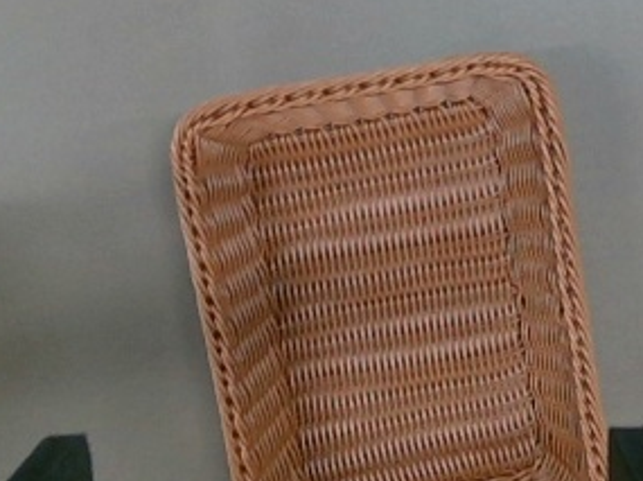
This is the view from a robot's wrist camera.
How far into the scene is the spot at 639,175, counting from the camera? 58.0cm
Which is farther away in this picture, the basket at pixel 359,86 or the spot at 434,366? the spot at 434,366
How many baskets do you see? There is one basket.
Estimate how far from the lens the spot at 100,375 is. 65.0cm
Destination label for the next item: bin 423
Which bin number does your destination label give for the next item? Bin 423
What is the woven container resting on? The woven basket is resting on a plain grey surface.
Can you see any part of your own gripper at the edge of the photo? Yes, at the bottom corners.
